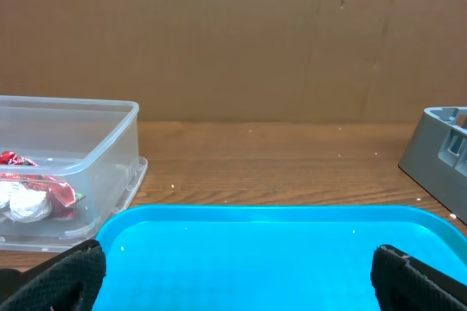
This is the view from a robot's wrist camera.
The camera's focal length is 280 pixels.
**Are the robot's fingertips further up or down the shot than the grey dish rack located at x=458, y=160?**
down

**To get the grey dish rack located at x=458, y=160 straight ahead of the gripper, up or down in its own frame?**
down

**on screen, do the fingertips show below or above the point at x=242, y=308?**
above

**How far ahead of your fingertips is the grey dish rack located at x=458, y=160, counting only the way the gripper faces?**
approx. 26.4 cm

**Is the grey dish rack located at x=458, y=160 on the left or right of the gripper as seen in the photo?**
right

